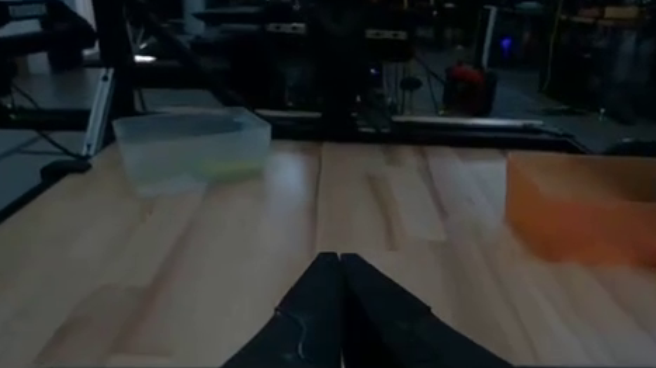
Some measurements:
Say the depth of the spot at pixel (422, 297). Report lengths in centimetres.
~38cm

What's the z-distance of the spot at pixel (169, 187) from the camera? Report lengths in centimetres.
~54cm

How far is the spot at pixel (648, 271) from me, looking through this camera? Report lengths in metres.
~0.44m

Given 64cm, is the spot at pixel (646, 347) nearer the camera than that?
Yes

